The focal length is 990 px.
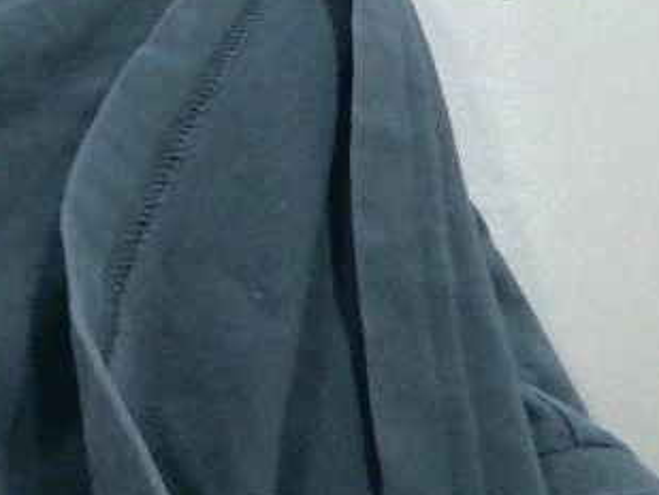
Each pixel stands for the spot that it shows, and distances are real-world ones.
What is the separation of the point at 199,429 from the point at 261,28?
10.9cm

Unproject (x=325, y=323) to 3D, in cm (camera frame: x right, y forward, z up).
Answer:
(-0.1, 22.3, -1.7)

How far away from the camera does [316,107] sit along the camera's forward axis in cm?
24.8

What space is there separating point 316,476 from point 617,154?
0.136m

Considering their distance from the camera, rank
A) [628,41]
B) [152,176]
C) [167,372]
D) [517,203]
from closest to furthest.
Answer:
[167,372]
[152,176]
[517,203]
[628,41]

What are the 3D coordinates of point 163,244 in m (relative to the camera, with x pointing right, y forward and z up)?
(-0.037, 0.220, 0.001)

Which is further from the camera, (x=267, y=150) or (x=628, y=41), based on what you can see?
(x=628, y=41)

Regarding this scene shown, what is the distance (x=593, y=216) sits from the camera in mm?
274

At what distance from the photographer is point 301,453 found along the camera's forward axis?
0.206 metres

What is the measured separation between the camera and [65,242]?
0.204 meters

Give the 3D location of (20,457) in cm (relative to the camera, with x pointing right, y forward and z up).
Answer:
(-6.4, 19.8, -4.3)

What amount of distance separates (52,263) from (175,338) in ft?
0.108

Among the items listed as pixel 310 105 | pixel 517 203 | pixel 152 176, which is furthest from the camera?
pixel 517 203

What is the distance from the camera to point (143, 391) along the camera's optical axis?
0.203 meters

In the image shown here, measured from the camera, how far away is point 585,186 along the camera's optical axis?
27.8cm

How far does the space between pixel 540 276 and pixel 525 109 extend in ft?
0.170

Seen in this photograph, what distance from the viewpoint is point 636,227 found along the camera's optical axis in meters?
0.274

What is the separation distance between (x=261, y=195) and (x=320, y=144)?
0.071ft

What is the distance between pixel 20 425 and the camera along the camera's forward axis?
0.200 m

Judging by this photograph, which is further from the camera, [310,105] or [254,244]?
[310,105]

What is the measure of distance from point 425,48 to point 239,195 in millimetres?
67

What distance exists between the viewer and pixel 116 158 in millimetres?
224

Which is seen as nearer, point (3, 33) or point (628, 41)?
point (3, 33)
